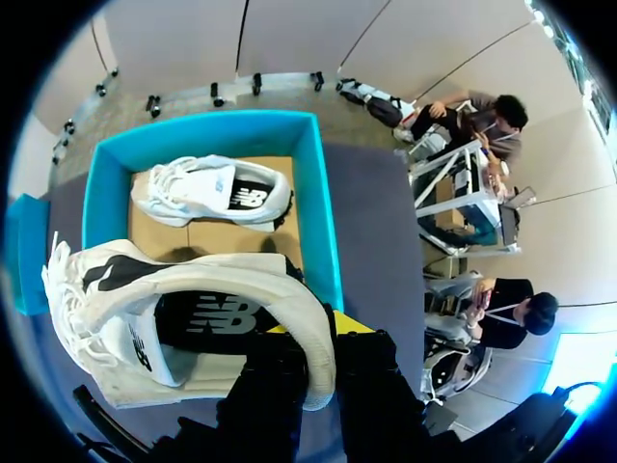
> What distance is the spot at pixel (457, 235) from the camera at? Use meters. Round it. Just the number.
1.17
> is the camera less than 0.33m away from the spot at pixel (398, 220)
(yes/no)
no
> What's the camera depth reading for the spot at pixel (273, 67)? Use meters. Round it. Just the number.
1.06
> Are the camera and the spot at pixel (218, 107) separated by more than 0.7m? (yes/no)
yes
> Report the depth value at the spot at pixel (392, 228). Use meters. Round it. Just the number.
0.47
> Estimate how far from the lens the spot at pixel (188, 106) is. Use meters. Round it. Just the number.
1.01
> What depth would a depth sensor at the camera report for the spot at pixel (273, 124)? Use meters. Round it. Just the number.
0.27
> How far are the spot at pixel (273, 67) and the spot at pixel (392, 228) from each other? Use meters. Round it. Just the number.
1.44
